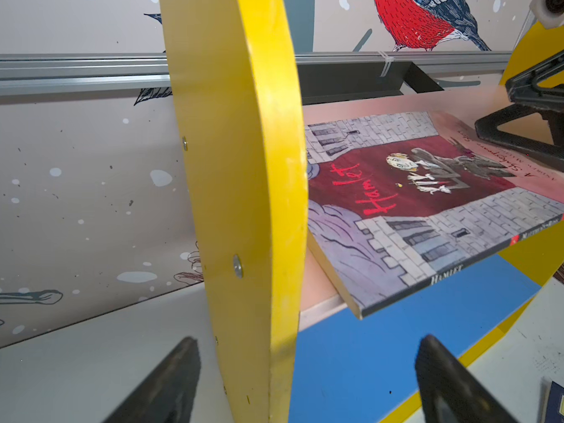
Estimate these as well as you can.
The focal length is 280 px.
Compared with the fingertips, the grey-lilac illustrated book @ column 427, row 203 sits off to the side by 7 cm right.
